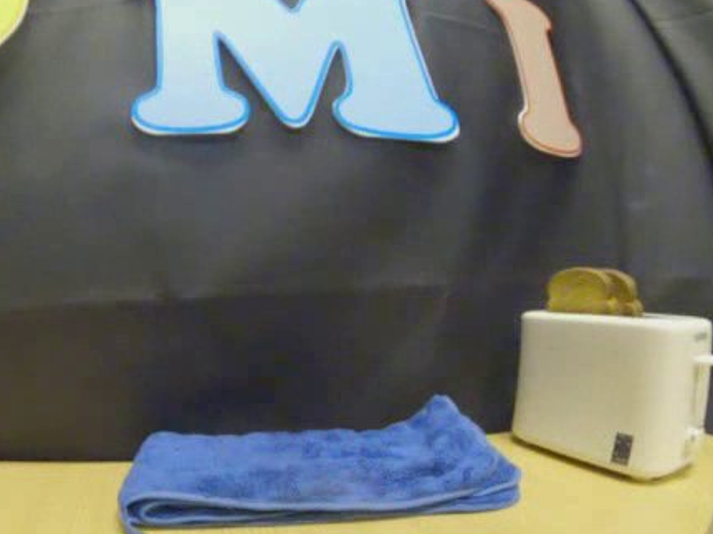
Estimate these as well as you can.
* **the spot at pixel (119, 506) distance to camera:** 13.5 inches
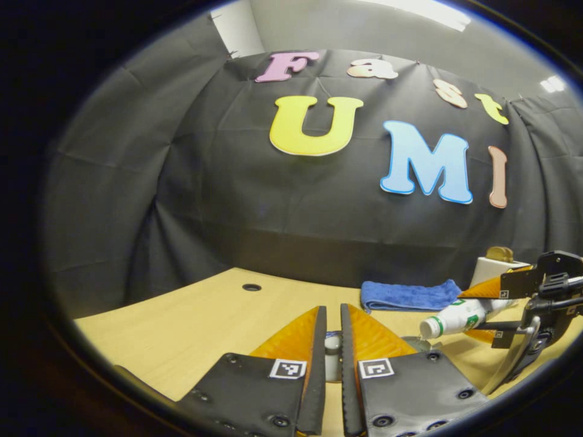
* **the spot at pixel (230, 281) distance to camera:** 23.0 inches
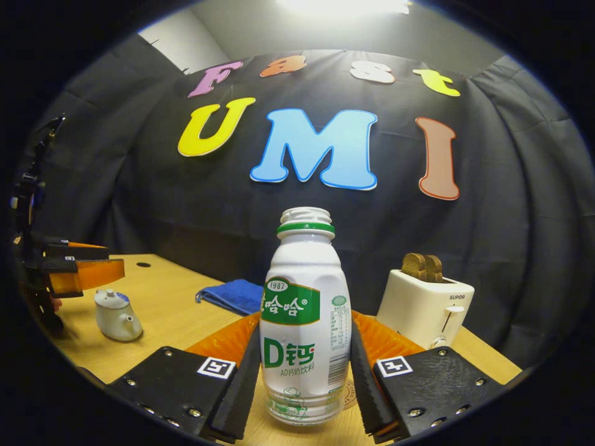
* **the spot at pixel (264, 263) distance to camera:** 21.4 inches
